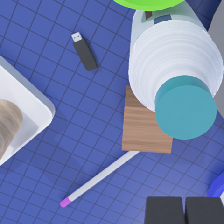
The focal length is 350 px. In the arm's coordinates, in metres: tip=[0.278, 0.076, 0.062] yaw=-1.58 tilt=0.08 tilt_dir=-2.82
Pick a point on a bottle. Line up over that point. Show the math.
Bottle: pixel (175, 69)
Where the gripper would land: (165, 100)
Error right in the image ≈ 0.007 m
Error up in the image ≈ 0.007 m
Image right, in the arm's axes = (cos(yaw), sin(yaw)) = (cos(-1.58), sin(-1.58)) = (-0.009, -1.000)
Image up, in the arm's axes = (-sin(yaw), cos(yaw)) = (1.000, -0.009)
Move = error right × image right + error up × image up = 0.007 × (-0.009, -1.000) + 0.007 × (1.000, -0.009) = (0.007, -0.007) m
New position = tip + move = (0.278, 0.076) + (0.007, -0.007) = (0.285, 0.069) m
Length of the move = √(0.007² + (-0.007)²) = 0.010 m
Lined up before moving (within 0.02 m)? 0.010 < 0.02, so yes
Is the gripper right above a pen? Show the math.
Pen: pixel (98, 177)
Where the gripper would land: (165, 100)
Error right in the image ≈ -0.058 m
Error up in the image ≈ -0.178 m
Image right, in the arm's axes = (cos(yaw), sin(yaw)) = (cos(-1.58), sin(-1.58)) = (-0.009, -1.000)
Image up, in the arm's axes = (-sin(yaw), cos(yaw)) = (1.000, -0.009)
Move = error right × image right + error up × image up = -0.058 × (-0.009, -1.000) + (-0.178) × (1.000, -0.009) = (-0.177, 0.060) m
New position = tip + move = (0.278, 0.076) + (-0.177, 0.060) = (0.101, 0.136) m
Length of the move = √((-0.177)² + 0.060²) = 0.187 m
Lined up (within 0.02 m)? 0.187 ≥ 0.02, so no
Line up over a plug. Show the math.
Plug: pixel (84, 51)
Where the gripper would land: (165, 100)
Error right in the image ≈ -0.064 m
Error up in the image ≈ -0.030 m, after correcting for the viewing angle (in raw pixels, the point is above the landing spot)
Image right, in the arm's axes = (cos(yaw), sin(yaw)) = (cos(-1.58), sin(-1.58)) = (-0.009, -1.000)
Image up, in the arm's axes = (-sin(yaw), cos(yaw)) = (1.000, -0.009)
Move = error right × image right + error up × image up = -0.064 × (-0.009, -1.000) + (-0.030) × (1.000, -0.009) = (-0.029, 0.064) m
New position = tip + move = (0.278, 0.076) + (-0.029, 0.064) = (0.249, 0.140) m
Length of the move = √((-0.029)² + 0.064²) = 0.070 m
Lined up before moving (within 0.02 m)? 0.070 ≥ 0.02, so no
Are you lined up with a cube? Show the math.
Cube: pixel (142, 128)
Where the gripper would land: (165, 100)
Error right in the image ≈ -0.009 m
Error up in the image ≈ -0.089 m
Image right, in the arm's axes = (cos(yaw), sin(yaw)) = (cos(-1.58), sin(-1.58)) = (-0.009, -1.000)
Image up, in the arm's axes = (-sin(yaw), cos(yaw)) = (1.000, -0.009)
Move = error right × image right + error up × image up = -0.009 × (-0.009, -1.000) + (-0.089) × (1.000, -0.009) = (-0.089, 0.010) m
New position = tip + move = (0.278, 0.076) + (-0.089, 0.010) = (0.189, 0.086) m
Length of the move = √((-0.089)² + 0.010²) = 0.090 m
Lined up (within 0.02 m)? 0.090 ≥ 0.02, so no
